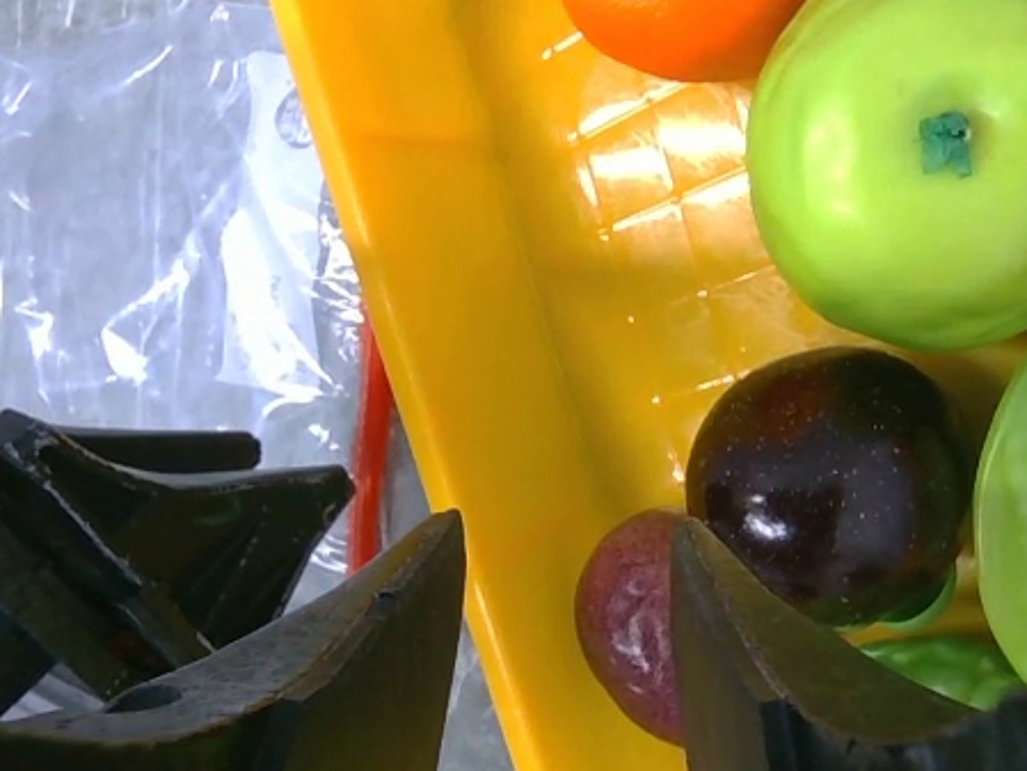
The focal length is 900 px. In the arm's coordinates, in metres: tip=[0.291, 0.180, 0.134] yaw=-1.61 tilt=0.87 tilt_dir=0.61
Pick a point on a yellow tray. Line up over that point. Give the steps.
Yellow tray: at (543, 202)
Going straight down, the gripper lands at: (741, 455)
Gap right in the picture ~ -0.096 m
Gap up in the picture ~ 0.056 m
Picture right, in the arm's axes = (cos(yaw), sin(yaw)) = (cos(-1.61), sin(-1.61)) = (-0.039, -0.999)
Picture up, in the arm's axes = (-sin(yaw), cos(yaw)) = (0.999, -0.039)
Move = gap right * picture right + gap up * picture up = -0.096 * (-0.039, -0.999) + 0.056 * (0.999, -0.039) = (0.060, 0.094) m
Goal = tip + move = (0.291, 0.180) + (0.060, 0.094) = (0.351, 0.274) m
Length of the move = sqrt(0.060**2 + 0.094**2) = 0.112 m
Lined up before moving (within 0.02 m)? 0.112 >= 0.02, so no
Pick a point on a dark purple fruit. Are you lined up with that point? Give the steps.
Dark purple fruit: at (833, 458)
Going straight down, the gripper lands at: (741, 455)
Gap right in the picture ~ 0.021 m
Gap up in the picture ~ 0.003 m
Picture right, in the arm's axes = (cos(yaw), sin(yaw)) = (cos(-1.61), sin(-1.61)) = (-0.039, -0.999)
Picture up, in the arm's axes = (-sin(yaw), cos(yaw)) = (0.999, -0.039)
Move = gap right * picture right + gap up * picture up = 0.021 * (-0.039, -0.999) + 0.003 * (0.999, -0.039) = (0.002, -0.021) m
Goal = tip + move = (0.291, 0.180) + (0.002, -0.021) = (0.293, 0.159) m
Length of the move = sqrt(0.002**2 + (-0.021)**2) = 0.021 m
Lined up (within 0.02 m)? 0.021 >= 0.02, so no
